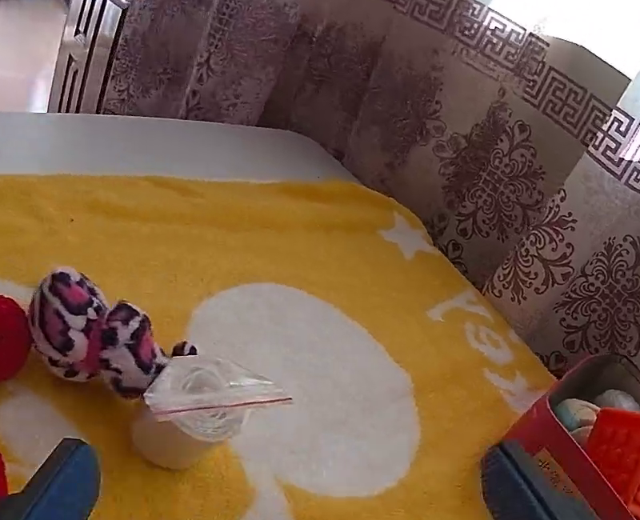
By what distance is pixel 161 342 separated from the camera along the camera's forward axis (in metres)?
0.251

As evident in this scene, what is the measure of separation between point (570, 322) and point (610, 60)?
0.268 meters

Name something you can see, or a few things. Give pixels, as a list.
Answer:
- clear bag (194,422)

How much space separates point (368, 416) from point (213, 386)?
114mm

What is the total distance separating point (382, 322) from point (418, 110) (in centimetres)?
25.9

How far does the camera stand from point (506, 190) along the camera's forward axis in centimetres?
50.6

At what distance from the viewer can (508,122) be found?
482 mm

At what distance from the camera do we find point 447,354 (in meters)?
0.346

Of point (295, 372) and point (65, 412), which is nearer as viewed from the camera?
point (65, 412)

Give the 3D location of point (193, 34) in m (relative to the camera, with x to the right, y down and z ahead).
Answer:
(-0.200, -0.374, 0.727)

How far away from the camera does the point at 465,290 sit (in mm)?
436

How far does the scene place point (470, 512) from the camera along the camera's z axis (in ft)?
0.766

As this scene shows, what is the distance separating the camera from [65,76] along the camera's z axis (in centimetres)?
133.9

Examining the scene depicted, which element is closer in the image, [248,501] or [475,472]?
[248,501]

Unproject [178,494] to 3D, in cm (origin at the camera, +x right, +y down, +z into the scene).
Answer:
(-5.9, 9.8, 18.5)

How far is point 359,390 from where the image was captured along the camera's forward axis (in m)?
0.282

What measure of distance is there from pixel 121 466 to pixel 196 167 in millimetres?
311

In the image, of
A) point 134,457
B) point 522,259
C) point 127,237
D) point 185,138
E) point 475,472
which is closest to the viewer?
point 134,457
